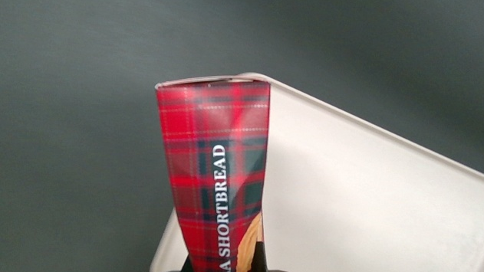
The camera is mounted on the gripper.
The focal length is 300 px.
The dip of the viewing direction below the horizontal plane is 87°.
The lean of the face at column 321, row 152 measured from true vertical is 89°.
